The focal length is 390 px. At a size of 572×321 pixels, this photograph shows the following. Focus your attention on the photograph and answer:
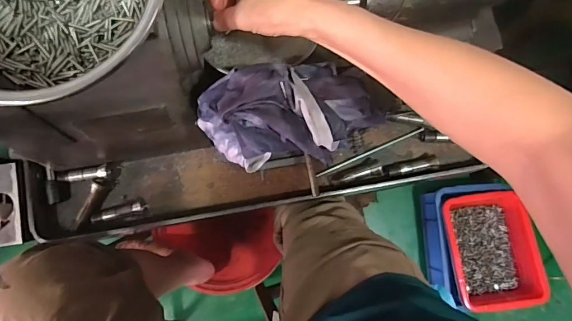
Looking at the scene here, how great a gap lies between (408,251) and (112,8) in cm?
120.9

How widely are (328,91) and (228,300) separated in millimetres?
1012

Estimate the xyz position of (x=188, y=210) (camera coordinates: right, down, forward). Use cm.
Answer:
(-14.7, 7.5, 58.4)

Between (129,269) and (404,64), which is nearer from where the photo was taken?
(404,64)

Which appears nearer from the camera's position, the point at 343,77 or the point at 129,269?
the point at 343,77

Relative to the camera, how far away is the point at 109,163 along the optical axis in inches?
22.84

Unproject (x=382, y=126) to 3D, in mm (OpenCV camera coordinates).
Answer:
(153, -54, 615)

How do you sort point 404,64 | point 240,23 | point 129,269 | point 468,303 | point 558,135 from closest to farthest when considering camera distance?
point 558,135, point 404,64, point 240,23, point 129,269, point 468,303

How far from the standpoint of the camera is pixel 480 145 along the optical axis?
27.4cm

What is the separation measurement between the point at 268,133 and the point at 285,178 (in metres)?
0.233

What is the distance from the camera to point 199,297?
48.10 inches

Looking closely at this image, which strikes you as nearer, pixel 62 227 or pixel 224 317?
pixel 62 227

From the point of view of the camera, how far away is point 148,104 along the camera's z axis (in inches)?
16.18

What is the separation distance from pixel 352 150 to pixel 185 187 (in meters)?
0.264

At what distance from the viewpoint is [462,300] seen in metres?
1.092

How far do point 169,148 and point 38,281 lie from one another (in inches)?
9.31

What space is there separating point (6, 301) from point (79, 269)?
75 millimetres

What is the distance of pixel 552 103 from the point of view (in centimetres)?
23.9

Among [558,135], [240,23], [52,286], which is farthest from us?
[52,286]

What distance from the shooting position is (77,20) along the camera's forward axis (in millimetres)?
300

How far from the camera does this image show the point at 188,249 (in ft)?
2.849

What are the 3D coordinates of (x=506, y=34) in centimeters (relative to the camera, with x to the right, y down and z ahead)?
(61.7, -35.4, 108.8)

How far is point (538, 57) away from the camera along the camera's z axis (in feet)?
3.277
